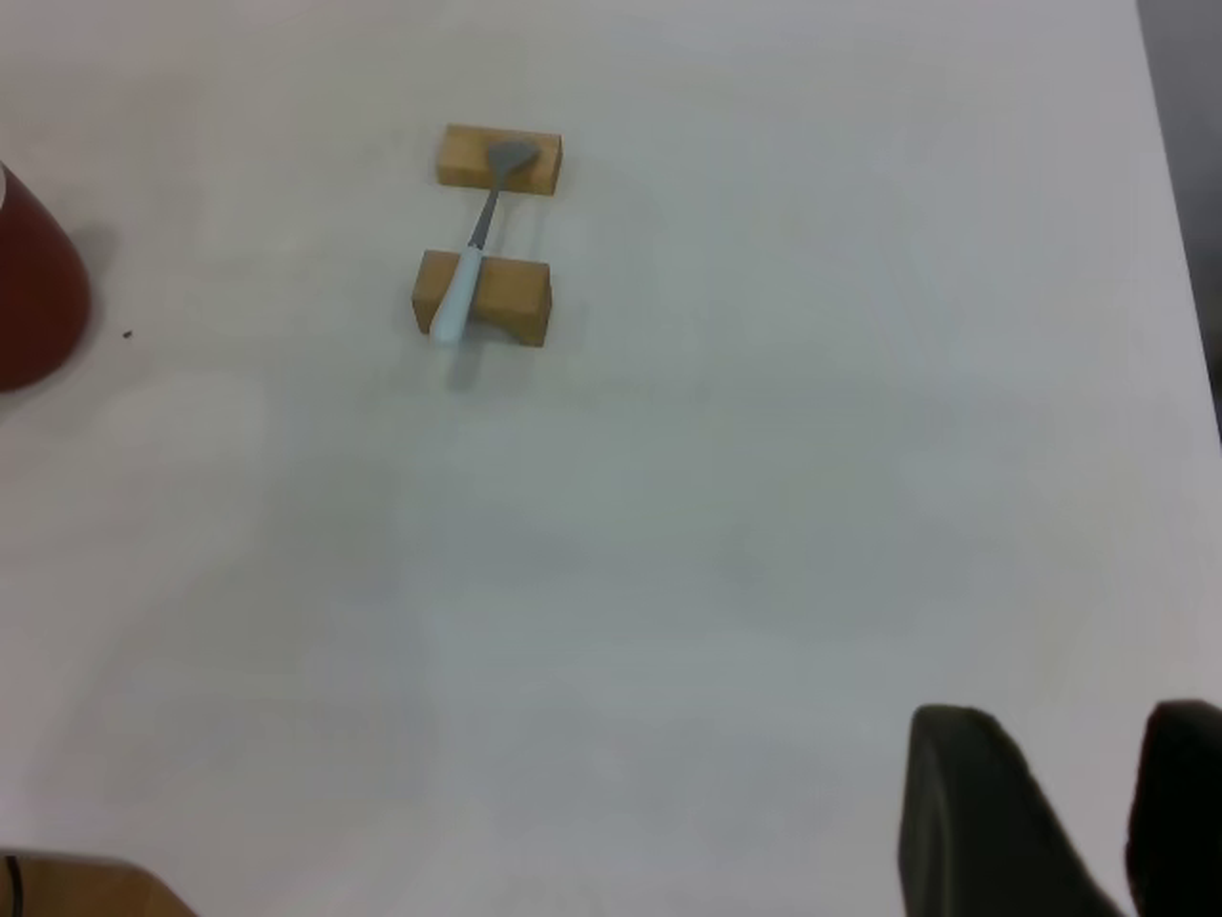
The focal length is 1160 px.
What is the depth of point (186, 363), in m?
0.567
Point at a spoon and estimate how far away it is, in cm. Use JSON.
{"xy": [510, 153], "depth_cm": 61.1}
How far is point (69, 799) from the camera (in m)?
0.464
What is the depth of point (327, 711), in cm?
48.0
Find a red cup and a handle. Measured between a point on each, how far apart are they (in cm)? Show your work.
Red cup: at (44, 281), depth ≈ 53.9 cm
Handle: at (447, 325), depth ≈ 54.2 cm
Gap across the image ≈ 18.5 cm
Depth gap = 54.2 − 53.9 = 0.3 cm
Straight-line distance = √(gap across the image² + depth gap²) = √(18.5² + 0.3²) = 18.5 cm
